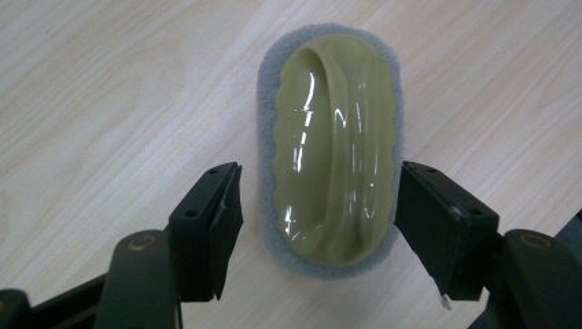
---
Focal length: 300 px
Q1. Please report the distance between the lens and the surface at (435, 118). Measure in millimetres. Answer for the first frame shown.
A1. 185

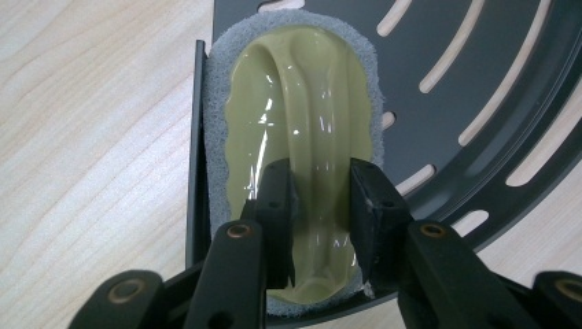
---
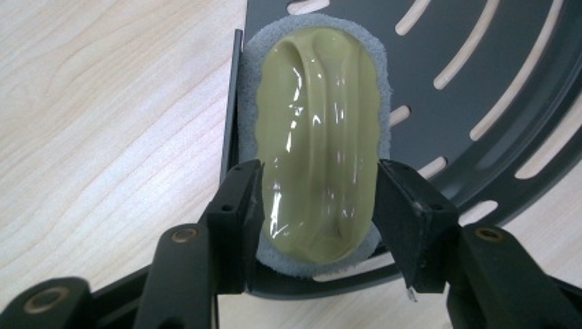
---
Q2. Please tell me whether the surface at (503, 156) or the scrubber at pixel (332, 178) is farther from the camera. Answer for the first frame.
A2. surface at (503, 156)

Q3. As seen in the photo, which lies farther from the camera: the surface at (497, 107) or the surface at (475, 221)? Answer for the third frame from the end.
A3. surface at (497, 107)

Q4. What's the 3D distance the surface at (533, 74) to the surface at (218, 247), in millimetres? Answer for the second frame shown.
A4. 208

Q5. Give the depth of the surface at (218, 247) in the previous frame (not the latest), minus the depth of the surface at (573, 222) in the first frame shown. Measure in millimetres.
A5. -135

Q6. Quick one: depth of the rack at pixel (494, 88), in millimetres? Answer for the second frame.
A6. 175

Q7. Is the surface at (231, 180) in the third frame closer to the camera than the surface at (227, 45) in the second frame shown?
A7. yes

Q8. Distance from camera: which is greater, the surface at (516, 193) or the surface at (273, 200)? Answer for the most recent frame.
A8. surface at (516, 193)

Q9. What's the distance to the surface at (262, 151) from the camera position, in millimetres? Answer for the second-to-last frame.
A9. 105

